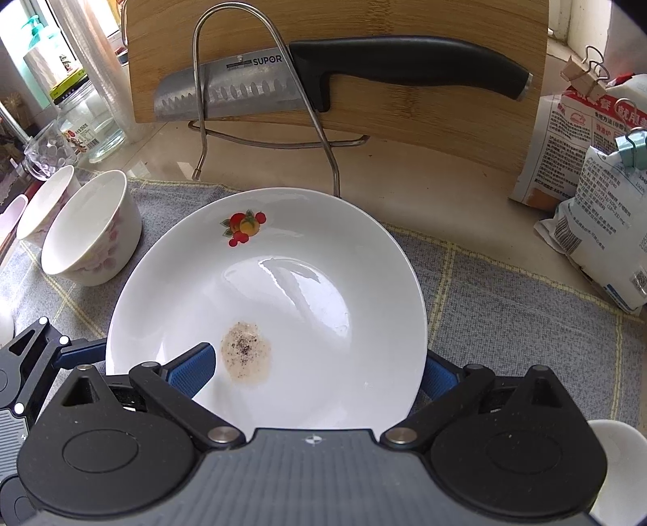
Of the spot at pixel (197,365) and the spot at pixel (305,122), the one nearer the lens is the spot at pixel (197,365).
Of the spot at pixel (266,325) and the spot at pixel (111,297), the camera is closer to the spot at pixel (266,325).
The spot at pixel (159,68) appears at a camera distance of 0.197 m.
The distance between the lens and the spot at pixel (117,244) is 0.192 m.
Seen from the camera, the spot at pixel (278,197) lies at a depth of 0.183 m.
